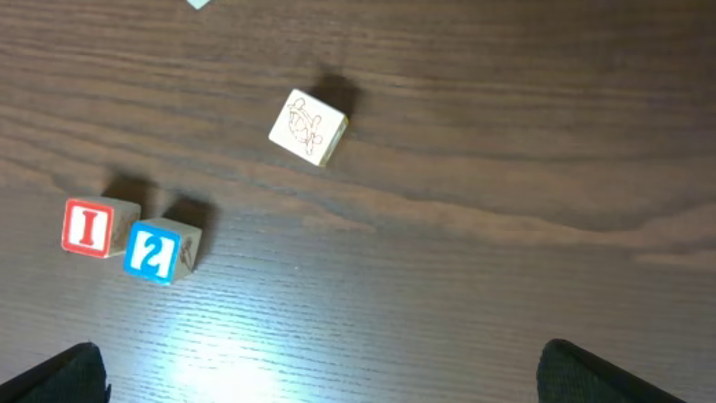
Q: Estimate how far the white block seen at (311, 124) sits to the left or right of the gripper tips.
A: 0.3 cm left
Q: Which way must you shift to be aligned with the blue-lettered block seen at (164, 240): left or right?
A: left
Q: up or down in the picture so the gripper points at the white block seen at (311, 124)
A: up
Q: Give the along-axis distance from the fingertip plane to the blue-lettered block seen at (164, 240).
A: 14.4 cm
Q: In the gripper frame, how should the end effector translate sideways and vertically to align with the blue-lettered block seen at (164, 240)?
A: 8.4 cm left, 4.4 cm down
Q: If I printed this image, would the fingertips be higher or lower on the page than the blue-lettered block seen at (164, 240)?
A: lower
